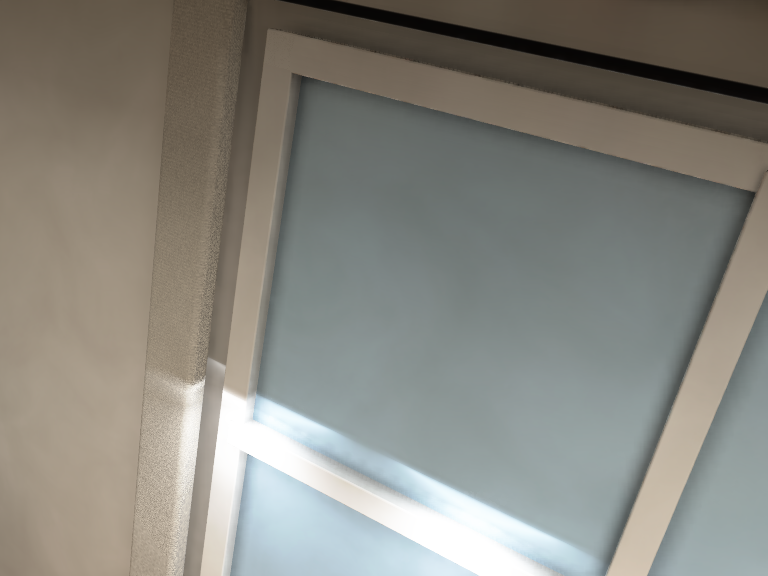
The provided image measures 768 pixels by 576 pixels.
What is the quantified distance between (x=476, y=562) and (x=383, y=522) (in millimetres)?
239

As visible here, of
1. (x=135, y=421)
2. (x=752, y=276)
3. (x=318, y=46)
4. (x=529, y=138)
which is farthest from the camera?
(x=135, y=421)

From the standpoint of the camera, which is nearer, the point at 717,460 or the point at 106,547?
the point at 717,460

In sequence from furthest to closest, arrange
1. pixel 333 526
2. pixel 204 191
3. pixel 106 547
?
pixel 106 547
pixel 333 526
pixel 204 191

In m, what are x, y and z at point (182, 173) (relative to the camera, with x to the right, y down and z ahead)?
(-0.475, -0.270, 1.649)

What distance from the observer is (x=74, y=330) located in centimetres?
219.5

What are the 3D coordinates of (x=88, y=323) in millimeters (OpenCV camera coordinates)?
(-911, 109, 2156)

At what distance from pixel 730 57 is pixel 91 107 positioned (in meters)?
1.584

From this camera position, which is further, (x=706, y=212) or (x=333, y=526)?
(x=333, y=526)

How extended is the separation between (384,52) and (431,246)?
425mm

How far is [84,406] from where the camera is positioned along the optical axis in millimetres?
2264

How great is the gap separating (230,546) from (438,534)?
2.323 feet

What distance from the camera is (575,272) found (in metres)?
1.366

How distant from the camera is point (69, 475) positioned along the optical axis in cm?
239.4

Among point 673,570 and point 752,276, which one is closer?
point 752,276

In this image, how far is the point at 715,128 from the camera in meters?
1.234

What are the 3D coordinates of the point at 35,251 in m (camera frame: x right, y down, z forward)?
(-1.092, -0.114, 2.192)

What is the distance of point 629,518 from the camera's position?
1384mm

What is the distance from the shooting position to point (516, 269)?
142.1cm

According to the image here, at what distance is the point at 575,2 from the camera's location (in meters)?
1.291

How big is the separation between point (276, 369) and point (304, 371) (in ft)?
0.284

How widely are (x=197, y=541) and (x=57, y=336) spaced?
78.9 cm

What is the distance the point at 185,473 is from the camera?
6.323 feet
